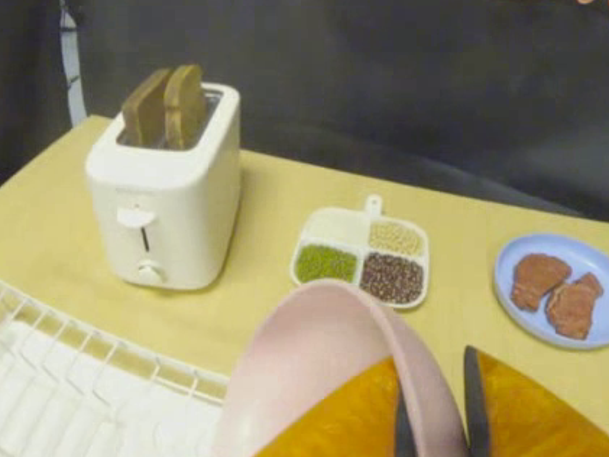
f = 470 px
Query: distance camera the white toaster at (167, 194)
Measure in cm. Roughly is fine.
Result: The white toaster at (167, 194) has a depth from the camera of 43 centimeters.
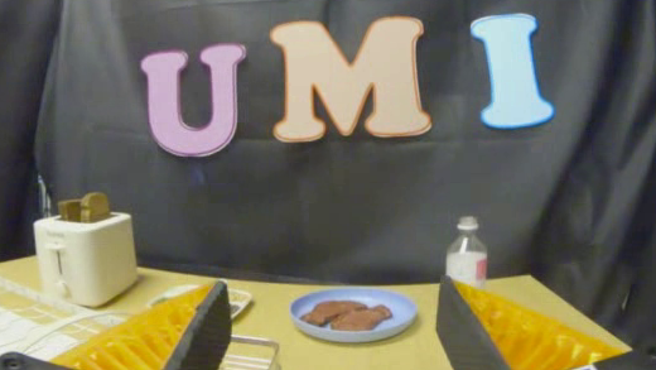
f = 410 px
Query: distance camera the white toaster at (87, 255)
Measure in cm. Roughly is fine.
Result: The white toaster at (87, 255) has a depth from the camera of 60 centimeters.
